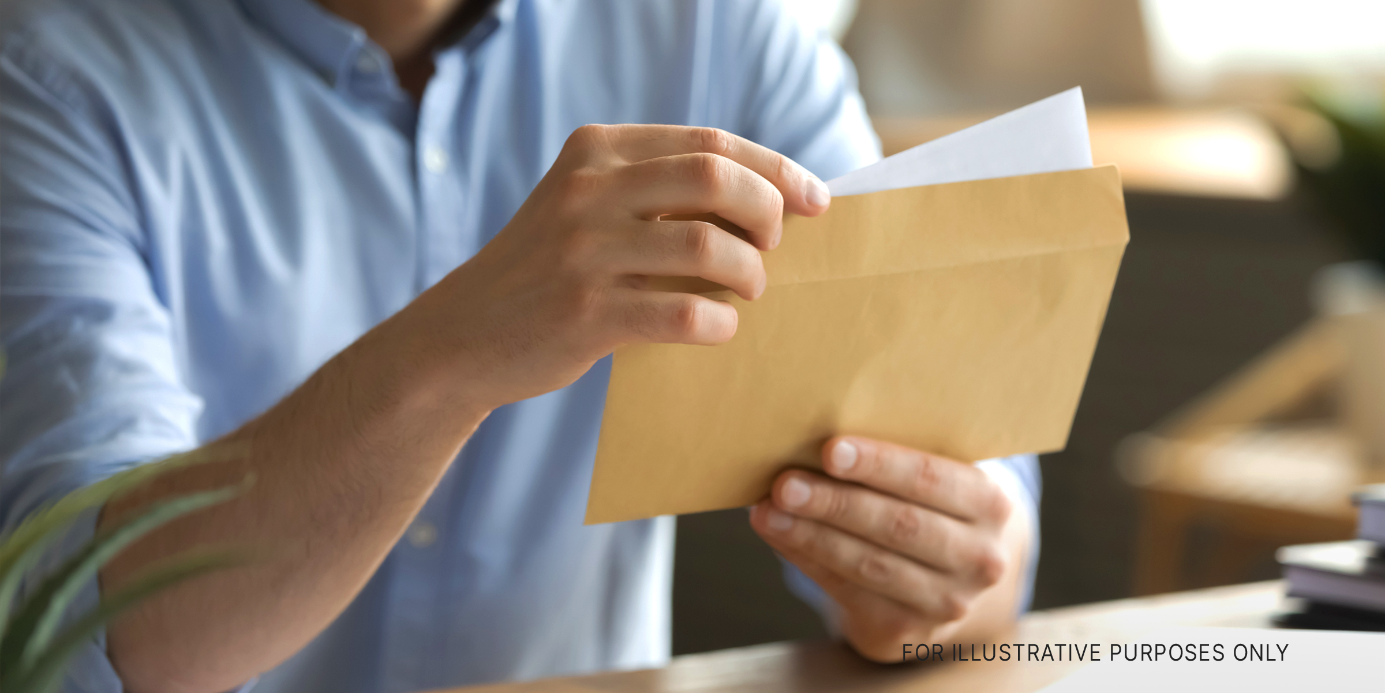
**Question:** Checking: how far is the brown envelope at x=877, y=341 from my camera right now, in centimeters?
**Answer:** 61.1 cm.

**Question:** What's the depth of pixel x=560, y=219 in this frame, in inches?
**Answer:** 22.5 in.

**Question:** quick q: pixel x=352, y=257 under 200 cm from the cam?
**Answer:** Yes.

